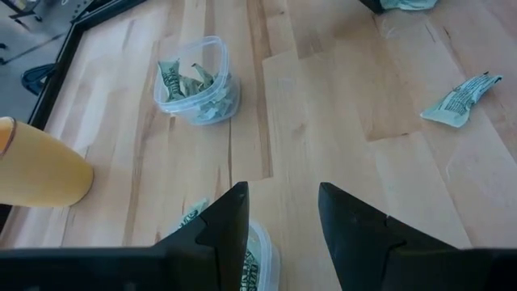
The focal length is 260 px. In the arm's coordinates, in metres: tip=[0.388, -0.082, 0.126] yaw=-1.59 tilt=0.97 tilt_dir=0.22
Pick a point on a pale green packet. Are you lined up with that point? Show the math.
Pale green packet: at (449, 112)
Spot straight below the gripper: (324, 251)
Offset right in the picture ≈ 0.113 m
Offset up in the picture ≈ 0.091 m
Picture right, in the arm's axes = (cos(yaw), sin(yaw)) = (cos(-1.59), sin(-1.59)) = (-0.019, -1.000)
Picture up, in the arm's axes = (-sin(yaw), cos(yaw)) = (1.000, -0.019)
Move = offset right × picture right + offset up × picture up = 0.113 × (-0.019, -1.000) + 0.091 × (1.000, -0.019) = (0.089, -0.115) m
Target = tip + move = (0.388, -0.082) + (0.089, -0.115) = (0.477, -0.197) m
Distance to move = √(0.089² + (-0.115)²) = 0.145 m
Lined up (within 0.02 m)? 0.145 ≥ 0.02, so no
